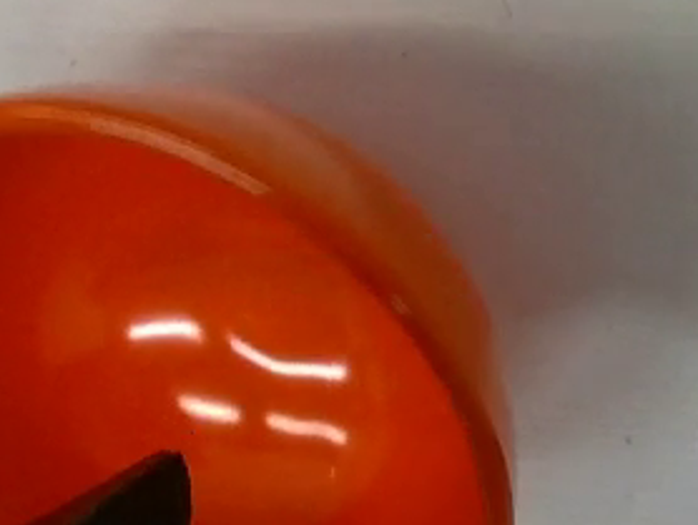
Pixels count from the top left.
Please tell me the depth of the surface at [370, 501] as seen from the camera. Answer: Its depth is about 18.2 cm.
Is the gap between the camera and the surface at [249, 254] smaller than 42 cm? Answer: Yes
I want to know how far the surface at [352, 116] is from the camera. Answer: About 17.3 cm from the camera.
Compare the depth of the surface at [264, 373] and the surface at [443, 109]; which is closer to the camera? Answer: The surface at [443, 109] is the nearer one.
